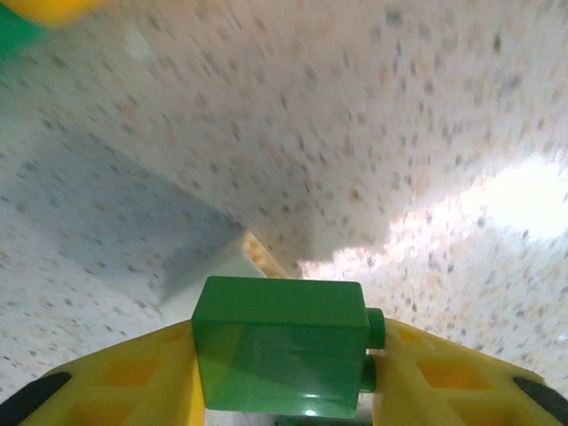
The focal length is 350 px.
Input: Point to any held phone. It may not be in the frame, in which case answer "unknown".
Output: unknown
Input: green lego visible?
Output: yes
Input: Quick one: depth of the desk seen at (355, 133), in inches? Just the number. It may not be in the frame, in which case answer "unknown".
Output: 4
